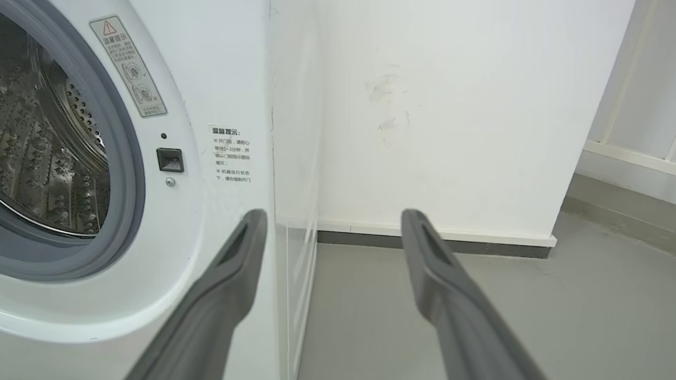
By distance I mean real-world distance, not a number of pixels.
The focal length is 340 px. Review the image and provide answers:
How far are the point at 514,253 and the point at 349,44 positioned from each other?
75.6cm

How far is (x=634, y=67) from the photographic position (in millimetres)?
1251

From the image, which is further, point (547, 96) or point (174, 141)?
point (547, 96)

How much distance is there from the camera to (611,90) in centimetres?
130.8

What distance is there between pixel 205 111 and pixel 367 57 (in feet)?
2.067

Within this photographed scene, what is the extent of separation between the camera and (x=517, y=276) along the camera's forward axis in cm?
94.9

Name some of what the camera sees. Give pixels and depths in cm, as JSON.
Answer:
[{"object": "white wall", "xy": [456, 92], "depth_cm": 84.4}]

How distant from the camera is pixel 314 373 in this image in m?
0.650

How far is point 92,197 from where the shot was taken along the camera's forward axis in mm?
648

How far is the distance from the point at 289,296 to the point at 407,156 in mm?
587

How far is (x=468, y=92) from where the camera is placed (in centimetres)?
84.2

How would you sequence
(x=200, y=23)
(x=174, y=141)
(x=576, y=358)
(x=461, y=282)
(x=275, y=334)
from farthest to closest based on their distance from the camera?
(x=576, y=358) → (x=275, y=334) → (x=174, y=141) → (x=200, y=23) → (x=461, y=282)

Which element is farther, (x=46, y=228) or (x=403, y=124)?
(x=403, y=124)

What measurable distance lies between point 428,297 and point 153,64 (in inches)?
11.29

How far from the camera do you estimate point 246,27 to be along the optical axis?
0.800 feet

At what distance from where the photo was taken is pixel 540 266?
3.245ft

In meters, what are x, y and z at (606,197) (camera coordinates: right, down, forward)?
(1.045, 0.028, 1.330)

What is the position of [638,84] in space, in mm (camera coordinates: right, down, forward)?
(1112, -391, 1263)
